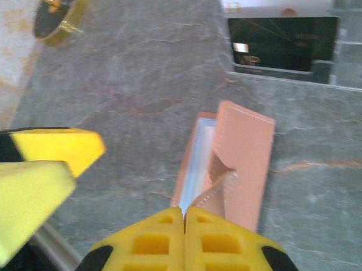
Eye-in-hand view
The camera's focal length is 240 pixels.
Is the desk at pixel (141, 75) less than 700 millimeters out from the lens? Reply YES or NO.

YES.

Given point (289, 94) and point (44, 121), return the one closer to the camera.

Point (289, 94).

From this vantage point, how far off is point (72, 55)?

423 millimeters.

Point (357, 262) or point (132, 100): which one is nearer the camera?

Point (357, 262).

